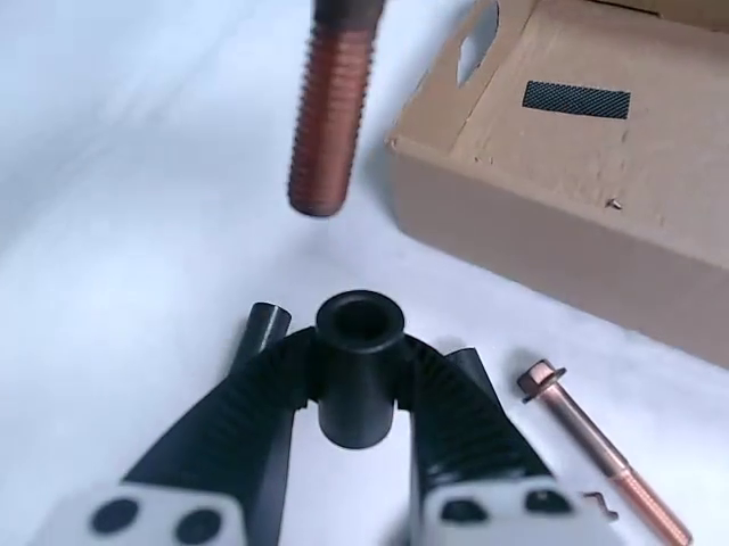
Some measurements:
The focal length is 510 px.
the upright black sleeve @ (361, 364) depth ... 12 centimetres
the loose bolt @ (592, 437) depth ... 19 centimetres
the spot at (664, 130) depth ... 25 centimetres
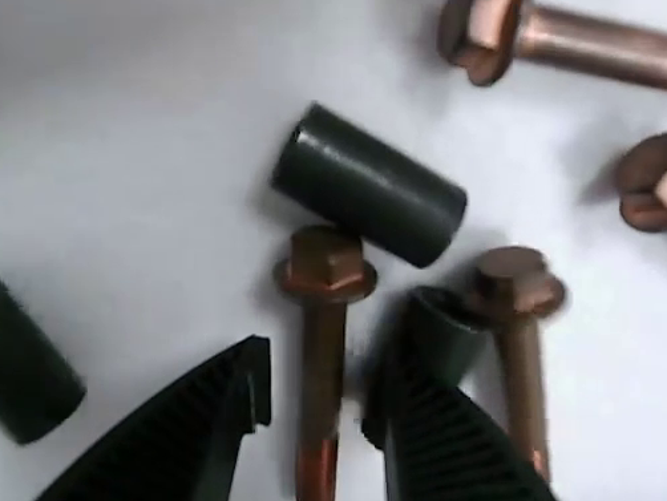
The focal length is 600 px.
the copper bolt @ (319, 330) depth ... 13 centimetres
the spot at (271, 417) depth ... 13 centimetres
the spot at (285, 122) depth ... 12 centimetres
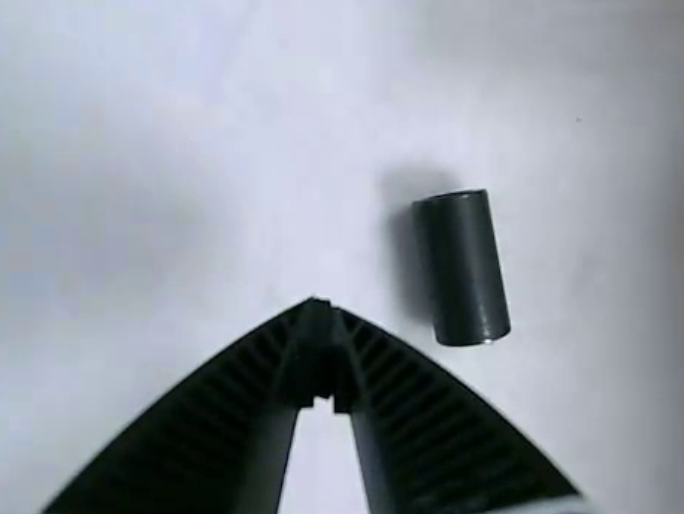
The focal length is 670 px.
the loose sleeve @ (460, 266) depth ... 15 centimetres
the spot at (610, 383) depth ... 17 centimetres
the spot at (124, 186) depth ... 16 centimetres
